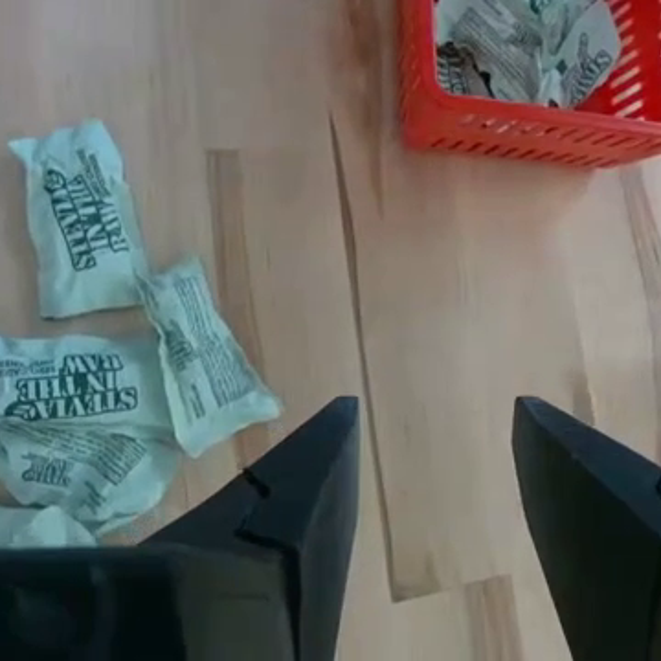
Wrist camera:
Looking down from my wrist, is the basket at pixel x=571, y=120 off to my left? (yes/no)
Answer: no
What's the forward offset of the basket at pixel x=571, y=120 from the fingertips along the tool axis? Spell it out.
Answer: nine centimetres
